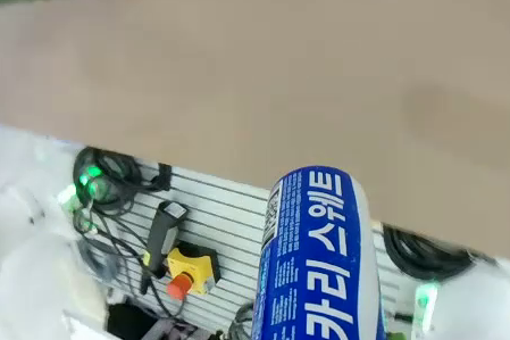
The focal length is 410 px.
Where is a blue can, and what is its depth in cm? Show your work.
Pixel: (320, 301)
Edges: (252, 321), (383, 321)
Apparent span = 383 - 252 = 131 px
True span: about 3.9 cm
Depth = focal length * true span / apparent span = 410 * 3.9 / 131 = 12.2 cm
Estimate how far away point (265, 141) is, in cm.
41.0
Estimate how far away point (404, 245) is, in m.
0.525
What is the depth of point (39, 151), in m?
0.730
